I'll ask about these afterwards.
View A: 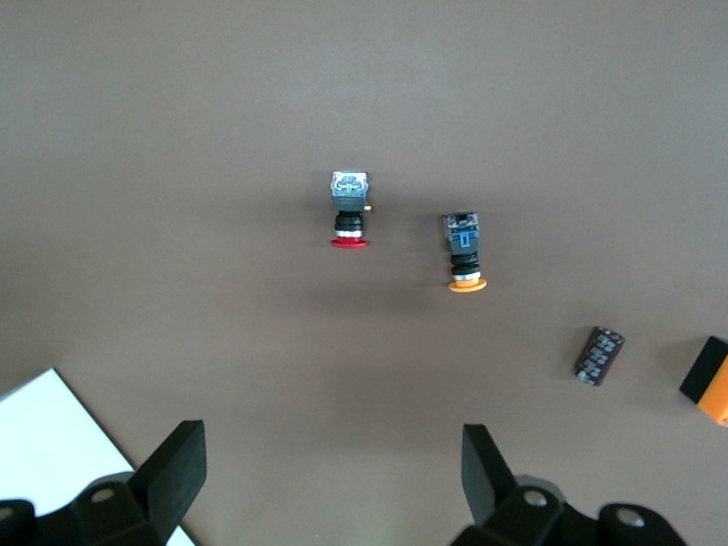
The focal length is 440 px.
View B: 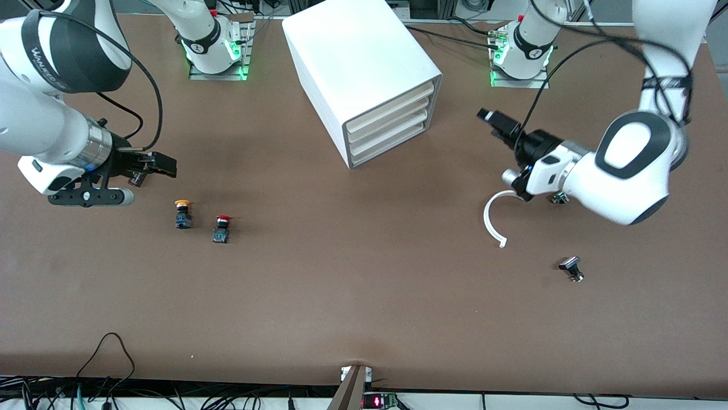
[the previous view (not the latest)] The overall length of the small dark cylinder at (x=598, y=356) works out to 6.6 cm.
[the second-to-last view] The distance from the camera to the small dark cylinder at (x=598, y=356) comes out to 48.6 cm.
